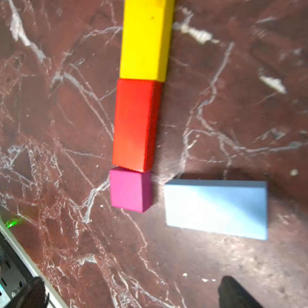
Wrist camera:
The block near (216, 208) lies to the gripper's right.
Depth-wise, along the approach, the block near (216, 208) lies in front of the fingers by 1.8 inches.
